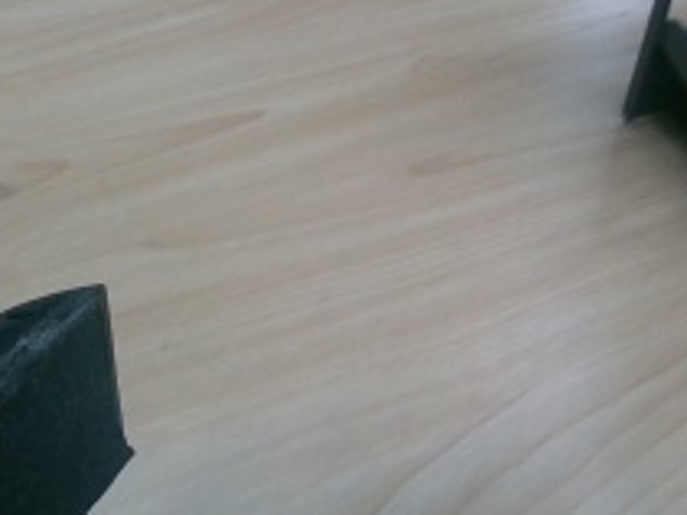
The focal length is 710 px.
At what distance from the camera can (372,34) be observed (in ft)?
1.019

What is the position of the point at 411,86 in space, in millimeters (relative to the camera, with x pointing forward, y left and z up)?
(284, -27, 68)

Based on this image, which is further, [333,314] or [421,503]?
[333,314]

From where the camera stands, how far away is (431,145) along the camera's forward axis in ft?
0.846

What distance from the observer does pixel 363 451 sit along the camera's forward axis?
0.575 ft

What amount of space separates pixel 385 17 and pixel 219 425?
209 millimetres

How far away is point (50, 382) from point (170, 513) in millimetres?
103

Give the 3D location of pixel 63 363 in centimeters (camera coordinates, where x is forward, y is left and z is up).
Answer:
(7.7, 3.0, -1.1)

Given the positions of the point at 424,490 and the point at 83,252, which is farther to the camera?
the point at 83,252

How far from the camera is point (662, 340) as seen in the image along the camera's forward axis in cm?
19.6

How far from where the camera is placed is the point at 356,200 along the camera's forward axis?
0.784ft

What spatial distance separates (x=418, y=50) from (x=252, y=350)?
163 millimetres

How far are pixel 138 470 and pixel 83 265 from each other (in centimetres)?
7.5

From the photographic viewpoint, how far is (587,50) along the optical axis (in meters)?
0.299

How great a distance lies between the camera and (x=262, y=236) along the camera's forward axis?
0.228 meters

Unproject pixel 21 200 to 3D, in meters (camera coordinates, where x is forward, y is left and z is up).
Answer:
(0.242, 0.107, 0.019)

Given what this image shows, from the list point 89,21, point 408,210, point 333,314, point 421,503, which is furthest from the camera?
point 89,21

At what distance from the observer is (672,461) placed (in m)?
0.171

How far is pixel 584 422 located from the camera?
0.588 ft

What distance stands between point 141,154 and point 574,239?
152 mm

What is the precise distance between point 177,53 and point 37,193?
9.2cm

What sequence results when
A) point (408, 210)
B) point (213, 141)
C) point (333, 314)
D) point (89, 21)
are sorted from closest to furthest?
point (333, 314) → point (408, 210) → point (213, 141) → point (89, 21)

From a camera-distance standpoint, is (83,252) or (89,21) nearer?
(83,252)
